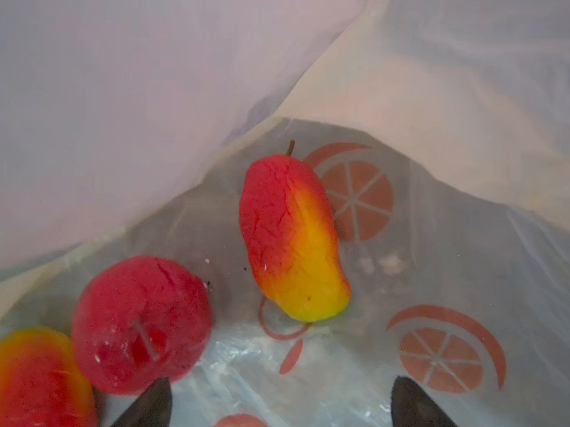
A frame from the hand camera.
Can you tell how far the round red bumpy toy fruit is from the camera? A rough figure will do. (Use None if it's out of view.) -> 0.13 m
